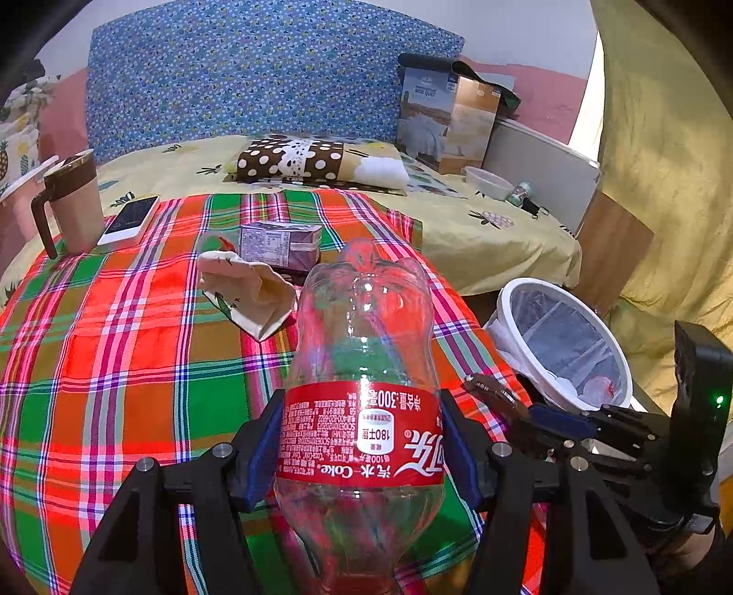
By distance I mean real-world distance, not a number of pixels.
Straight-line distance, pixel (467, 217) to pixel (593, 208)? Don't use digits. sixty-two centimetres
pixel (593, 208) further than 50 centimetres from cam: yes
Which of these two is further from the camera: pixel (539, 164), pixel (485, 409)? pixel (539, 164)
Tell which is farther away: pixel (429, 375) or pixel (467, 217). pixel (467, 217)
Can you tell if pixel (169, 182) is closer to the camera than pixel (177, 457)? no
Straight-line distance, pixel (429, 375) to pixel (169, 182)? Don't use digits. eighty-nine centimetres
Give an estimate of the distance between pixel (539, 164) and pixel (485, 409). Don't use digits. one hundred twenty-eight centimetres
